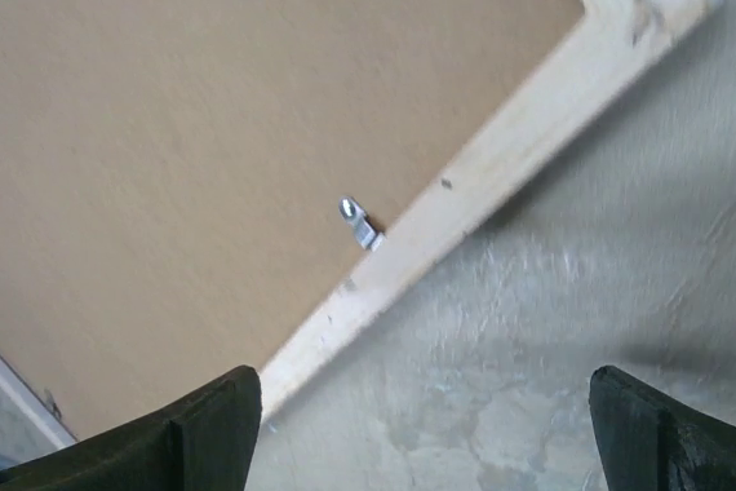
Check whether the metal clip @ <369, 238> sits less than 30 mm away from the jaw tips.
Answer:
No
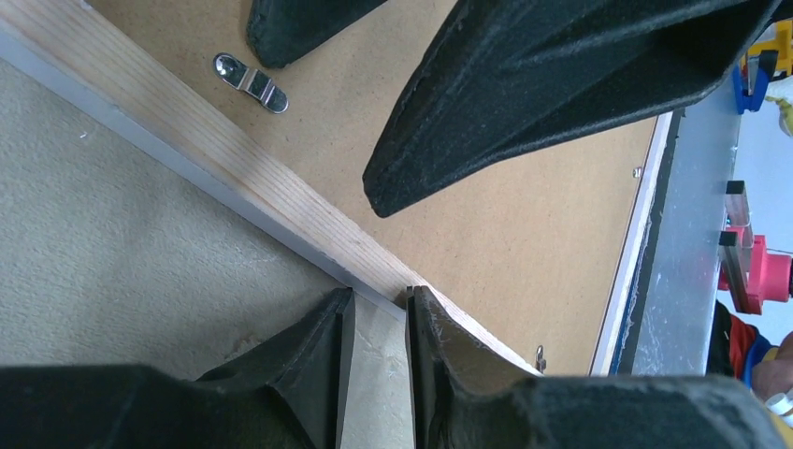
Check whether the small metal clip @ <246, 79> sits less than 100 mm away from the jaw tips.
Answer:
Yes
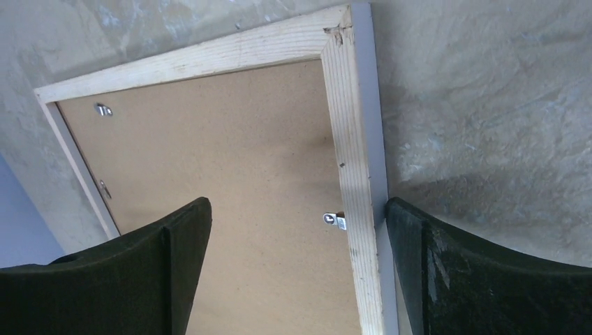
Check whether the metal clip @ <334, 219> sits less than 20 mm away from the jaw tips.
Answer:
No
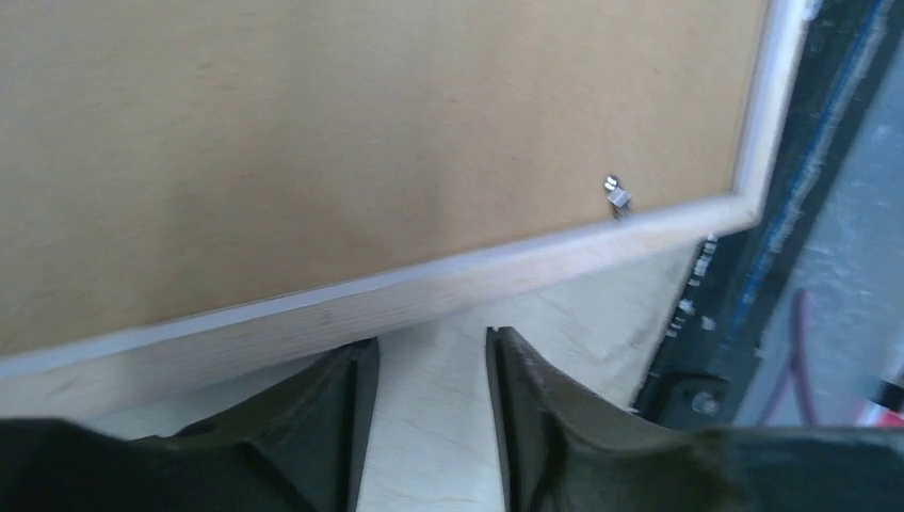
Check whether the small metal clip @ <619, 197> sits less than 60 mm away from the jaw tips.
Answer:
No
